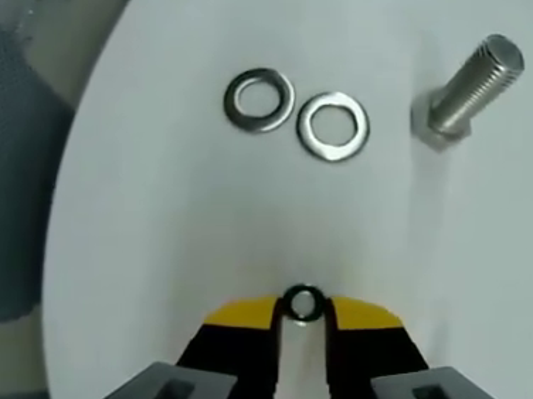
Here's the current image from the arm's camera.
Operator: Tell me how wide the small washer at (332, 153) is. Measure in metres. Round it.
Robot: 0.03 m
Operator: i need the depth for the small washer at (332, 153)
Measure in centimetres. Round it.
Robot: 14 cm
